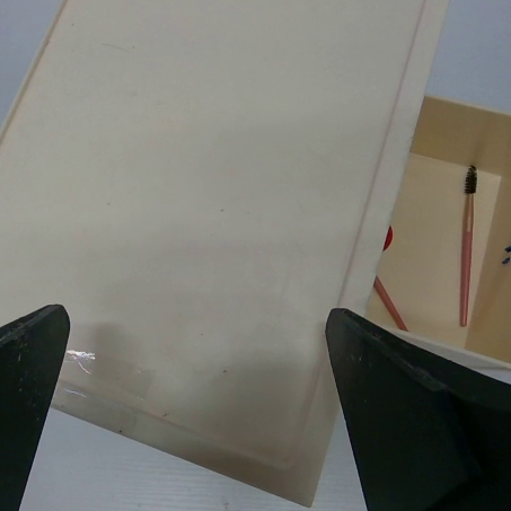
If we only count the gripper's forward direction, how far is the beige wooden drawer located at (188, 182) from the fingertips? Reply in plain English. That'd be 6 centimetres.
